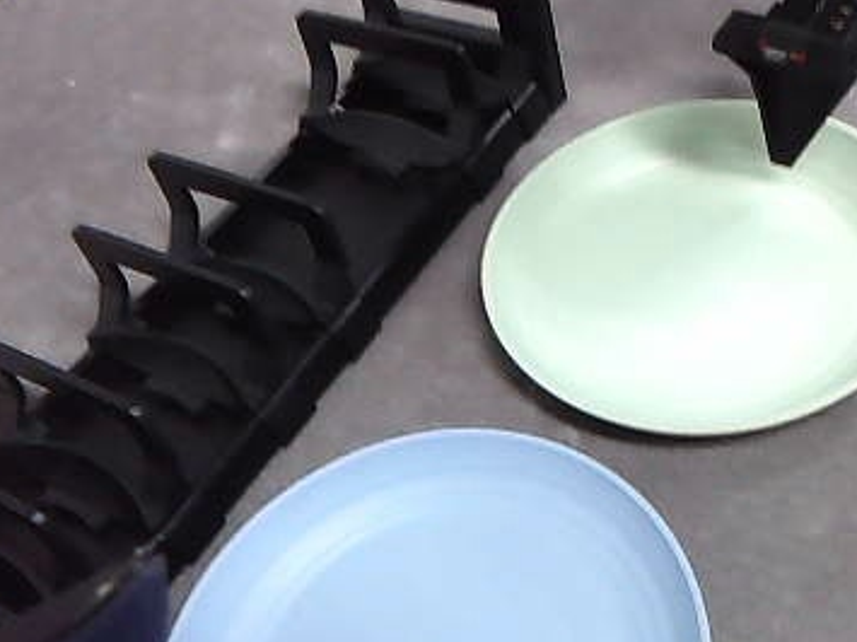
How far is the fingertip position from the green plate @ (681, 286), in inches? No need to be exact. approx. 15 inches
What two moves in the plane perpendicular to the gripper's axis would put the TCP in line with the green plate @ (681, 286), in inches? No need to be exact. right: 3 inches; down: 3 inches
